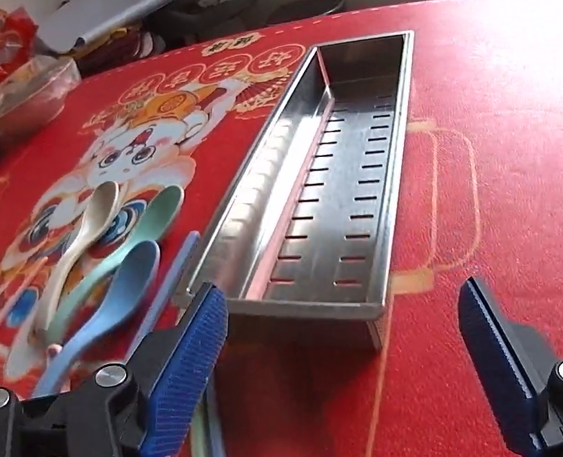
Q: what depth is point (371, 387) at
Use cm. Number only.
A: 17.2
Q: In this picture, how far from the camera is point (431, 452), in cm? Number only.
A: 14.3
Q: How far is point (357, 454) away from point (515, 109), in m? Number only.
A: 0.259
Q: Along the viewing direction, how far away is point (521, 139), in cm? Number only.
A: 24.8
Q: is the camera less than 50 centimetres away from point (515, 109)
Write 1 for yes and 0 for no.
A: 1
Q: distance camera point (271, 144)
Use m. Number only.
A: 0.277
